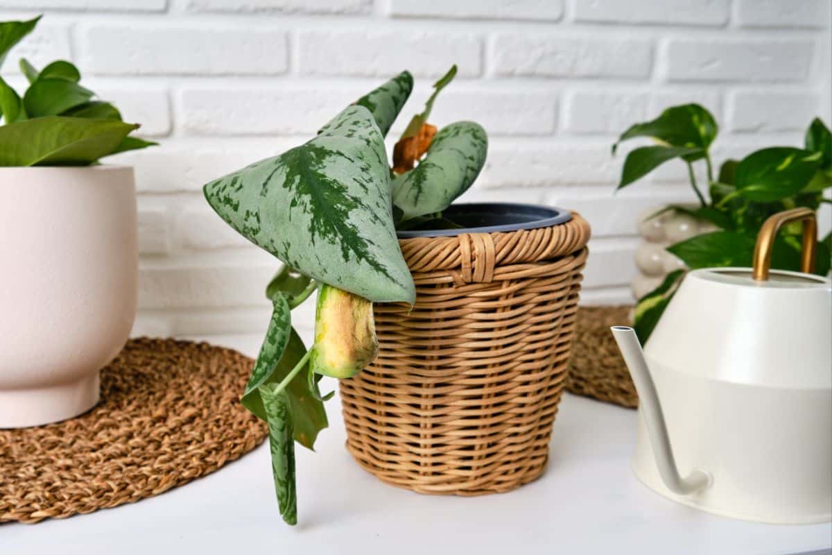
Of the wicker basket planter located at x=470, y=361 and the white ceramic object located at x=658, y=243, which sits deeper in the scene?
white ceramic object
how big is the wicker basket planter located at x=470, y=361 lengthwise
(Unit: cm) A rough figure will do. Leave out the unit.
19
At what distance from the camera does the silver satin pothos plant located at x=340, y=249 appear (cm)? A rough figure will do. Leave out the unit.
53
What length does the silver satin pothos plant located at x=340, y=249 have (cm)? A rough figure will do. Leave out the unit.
24
